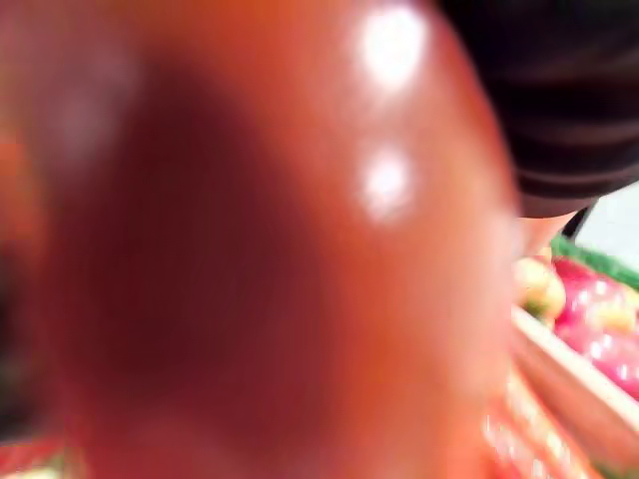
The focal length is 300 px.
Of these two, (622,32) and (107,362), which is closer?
(622,32)

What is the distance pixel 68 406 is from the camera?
0.084 meters

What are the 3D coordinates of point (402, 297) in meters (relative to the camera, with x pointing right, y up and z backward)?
(0.016, -0.010, -0.064)

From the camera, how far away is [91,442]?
8.6 cm

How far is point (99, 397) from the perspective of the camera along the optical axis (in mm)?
83

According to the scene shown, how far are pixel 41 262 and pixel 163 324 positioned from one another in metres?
0.028

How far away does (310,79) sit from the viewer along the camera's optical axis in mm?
55

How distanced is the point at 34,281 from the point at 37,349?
0.018m

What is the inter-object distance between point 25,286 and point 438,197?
0.081 metres

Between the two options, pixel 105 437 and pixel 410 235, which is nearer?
pixel 410 235

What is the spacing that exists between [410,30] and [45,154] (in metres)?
0.067

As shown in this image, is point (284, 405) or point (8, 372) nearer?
point (284, 405)

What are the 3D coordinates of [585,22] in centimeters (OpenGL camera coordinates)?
(3.6, 3.1, -4.1)

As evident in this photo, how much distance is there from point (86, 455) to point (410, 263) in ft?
0.350

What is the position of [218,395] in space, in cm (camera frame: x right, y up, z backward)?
(-2.8, -3.8, -7.9)

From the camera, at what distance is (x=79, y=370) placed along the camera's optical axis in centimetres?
7.7

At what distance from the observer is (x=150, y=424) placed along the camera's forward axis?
0.268ft

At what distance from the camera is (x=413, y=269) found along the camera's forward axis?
2.54 inches

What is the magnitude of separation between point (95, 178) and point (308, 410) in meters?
0.055

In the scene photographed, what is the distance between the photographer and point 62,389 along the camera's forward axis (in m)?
0.077

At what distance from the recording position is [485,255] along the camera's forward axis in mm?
75
